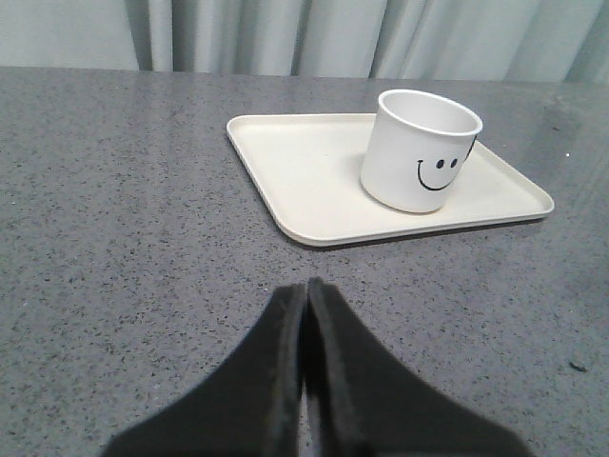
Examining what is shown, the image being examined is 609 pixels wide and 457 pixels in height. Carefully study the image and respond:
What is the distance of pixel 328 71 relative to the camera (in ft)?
2.383

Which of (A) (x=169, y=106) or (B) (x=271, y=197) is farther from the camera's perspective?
(A) (x=169, y=106)

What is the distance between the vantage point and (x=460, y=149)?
15.53 inches

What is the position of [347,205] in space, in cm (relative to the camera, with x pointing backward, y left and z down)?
(-42.4, -3.9, -0.2)

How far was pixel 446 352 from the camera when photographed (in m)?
0.309

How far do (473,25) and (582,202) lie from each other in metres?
0.406

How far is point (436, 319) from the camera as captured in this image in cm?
33.1

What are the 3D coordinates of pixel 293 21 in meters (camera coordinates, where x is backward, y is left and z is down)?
(-0.650, 0.016, -0.258)

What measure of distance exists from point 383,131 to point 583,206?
0.881 ft

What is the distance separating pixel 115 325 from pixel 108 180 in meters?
0.157

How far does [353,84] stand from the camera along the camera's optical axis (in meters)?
0.701

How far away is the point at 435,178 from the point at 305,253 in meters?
0.135

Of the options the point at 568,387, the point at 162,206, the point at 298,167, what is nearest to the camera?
the point at 568,387

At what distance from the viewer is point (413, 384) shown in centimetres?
7.3

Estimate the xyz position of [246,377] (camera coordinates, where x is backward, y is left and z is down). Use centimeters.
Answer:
(-7.5, 0.9, 2.7)

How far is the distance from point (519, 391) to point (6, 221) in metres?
0.363

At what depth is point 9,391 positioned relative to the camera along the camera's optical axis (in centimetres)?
23.6

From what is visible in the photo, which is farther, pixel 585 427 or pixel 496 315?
pixel 496 315

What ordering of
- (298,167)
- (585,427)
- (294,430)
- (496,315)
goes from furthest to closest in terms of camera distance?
1. (298,167)
2. (496,315)
3. (585,427)
4. (294,430)

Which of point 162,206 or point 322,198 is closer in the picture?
point 162,206

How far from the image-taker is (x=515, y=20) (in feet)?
2.639

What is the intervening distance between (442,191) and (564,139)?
1.189ft

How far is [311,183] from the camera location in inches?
17.53
